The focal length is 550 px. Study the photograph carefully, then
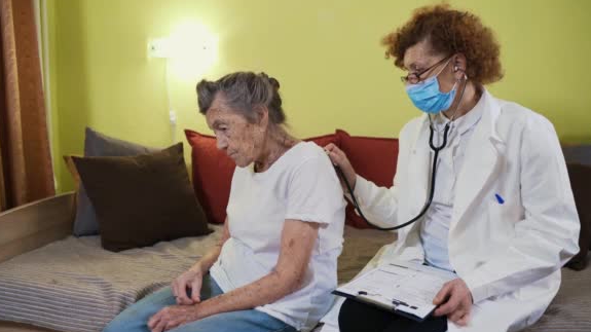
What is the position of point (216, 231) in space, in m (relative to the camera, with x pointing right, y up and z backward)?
(-0.34, -0.28, -2.34)

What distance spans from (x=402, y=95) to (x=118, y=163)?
1281 mm

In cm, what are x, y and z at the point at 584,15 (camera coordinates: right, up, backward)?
(120, 62, -228)

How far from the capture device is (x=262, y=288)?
4.40 feet

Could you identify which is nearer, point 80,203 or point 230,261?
point 230,261

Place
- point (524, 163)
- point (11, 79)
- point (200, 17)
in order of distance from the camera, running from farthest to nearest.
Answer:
point (200, 17)
point (11, 79)
point (524, 163)

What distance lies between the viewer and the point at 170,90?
9.38ft

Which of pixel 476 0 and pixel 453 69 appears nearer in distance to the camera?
pixel 453 69

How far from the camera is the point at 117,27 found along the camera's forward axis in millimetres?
2881

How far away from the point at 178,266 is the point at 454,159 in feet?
3.36

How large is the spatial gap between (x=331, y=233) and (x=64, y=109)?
2154mm

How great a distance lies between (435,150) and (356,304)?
0.48 m

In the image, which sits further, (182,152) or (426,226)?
(182,152)

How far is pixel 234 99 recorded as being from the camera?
1.42 m

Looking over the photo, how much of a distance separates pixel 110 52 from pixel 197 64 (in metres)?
0.50

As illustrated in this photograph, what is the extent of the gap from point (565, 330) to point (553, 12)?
1479 mm

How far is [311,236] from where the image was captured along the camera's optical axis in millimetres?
1332

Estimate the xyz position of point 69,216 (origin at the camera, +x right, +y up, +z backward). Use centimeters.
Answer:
(-95, -21, -234)

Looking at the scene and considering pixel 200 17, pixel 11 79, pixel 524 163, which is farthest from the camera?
pixel 200 17

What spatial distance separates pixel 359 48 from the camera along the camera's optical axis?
2.56m

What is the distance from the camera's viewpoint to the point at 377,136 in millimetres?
2598

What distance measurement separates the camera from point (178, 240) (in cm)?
223

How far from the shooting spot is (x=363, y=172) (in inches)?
90.5
